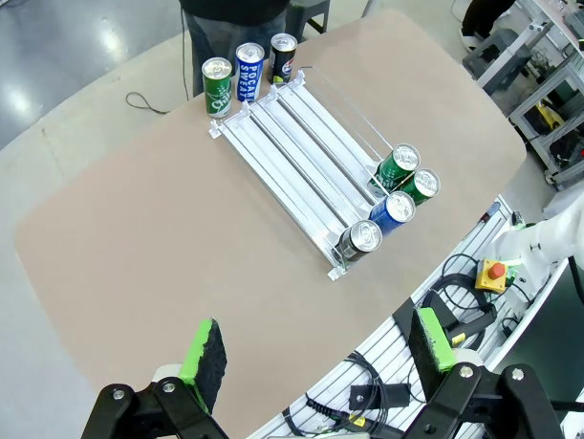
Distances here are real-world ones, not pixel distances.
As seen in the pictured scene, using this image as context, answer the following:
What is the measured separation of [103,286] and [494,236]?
994mm

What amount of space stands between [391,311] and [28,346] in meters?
1.59

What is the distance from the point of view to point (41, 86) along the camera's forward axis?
1.57 metres

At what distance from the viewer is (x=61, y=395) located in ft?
3.85

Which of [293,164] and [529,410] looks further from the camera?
[293,164]

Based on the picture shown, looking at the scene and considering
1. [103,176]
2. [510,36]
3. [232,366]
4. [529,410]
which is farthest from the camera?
[510,36]

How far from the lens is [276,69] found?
0.67 m

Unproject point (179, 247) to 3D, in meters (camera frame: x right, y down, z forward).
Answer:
(-0.203, 0.049, 0.601)

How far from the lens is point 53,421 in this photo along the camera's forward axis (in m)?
1.12

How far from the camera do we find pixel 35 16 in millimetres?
1710

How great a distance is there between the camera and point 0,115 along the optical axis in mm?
1471

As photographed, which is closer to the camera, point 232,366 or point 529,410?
point 529,410

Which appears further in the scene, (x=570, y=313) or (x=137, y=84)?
(x=137, y=84)

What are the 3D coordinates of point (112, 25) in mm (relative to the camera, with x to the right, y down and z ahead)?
(-1148, -1253, 1766)

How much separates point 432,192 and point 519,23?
3672mm

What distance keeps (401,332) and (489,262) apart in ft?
0.97

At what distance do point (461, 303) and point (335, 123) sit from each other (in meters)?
0.56

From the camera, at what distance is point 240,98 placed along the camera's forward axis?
691 millimetres

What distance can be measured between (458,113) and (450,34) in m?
2.09

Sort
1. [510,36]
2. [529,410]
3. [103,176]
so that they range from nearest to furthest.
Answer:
[529,410]
[103,176]
[510,36]

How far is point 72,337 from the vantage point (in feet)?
1.71

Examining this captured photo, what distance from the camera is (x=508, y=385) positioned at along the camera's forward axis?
0.09 meters

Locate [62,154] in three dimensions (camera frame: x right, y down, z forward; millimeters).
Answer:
(-1178, -341, 1488)
